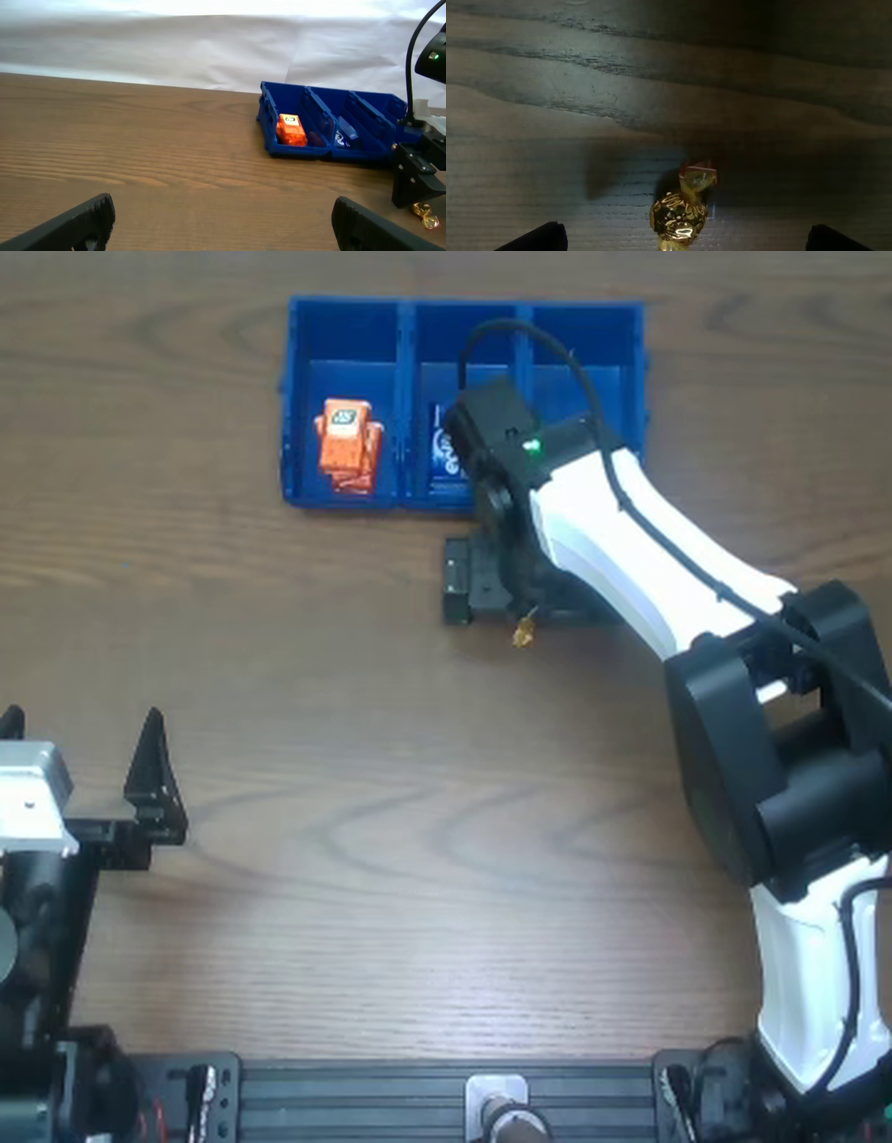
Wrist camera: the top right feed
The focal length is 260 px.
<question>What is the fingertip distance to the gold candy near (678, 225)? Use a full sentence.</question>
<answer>Distance from the claw tips to the gold candy near (678, 225) is estimated at 5 mm.</answer>
